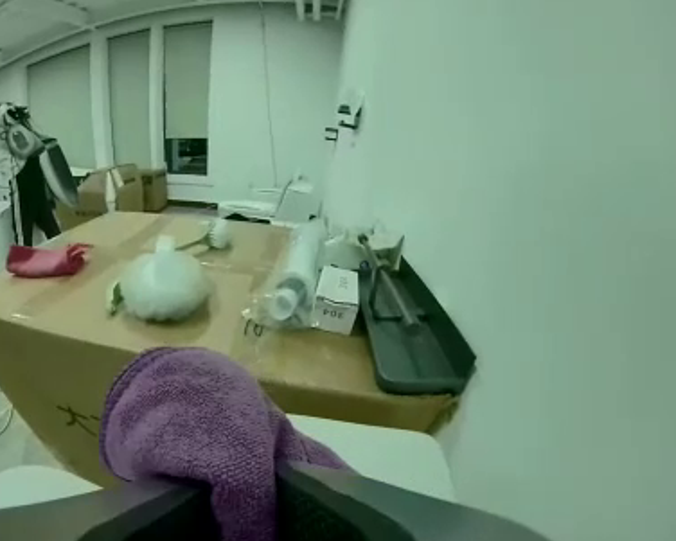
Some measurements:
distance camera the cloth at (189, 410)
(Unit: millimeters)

About 62 mm.

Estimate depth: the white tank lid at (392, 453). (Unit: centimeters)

About 13.6 cm.

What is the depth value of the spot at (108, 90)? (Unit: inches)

About 106.2 in.

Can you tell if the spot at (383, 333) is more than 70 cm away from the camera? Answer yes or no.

No.

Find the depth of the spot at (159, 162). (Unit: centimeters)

About 318.2 cm.

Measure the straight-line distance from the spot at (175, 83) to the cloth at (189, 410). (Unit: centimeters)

About 432.2 cm.

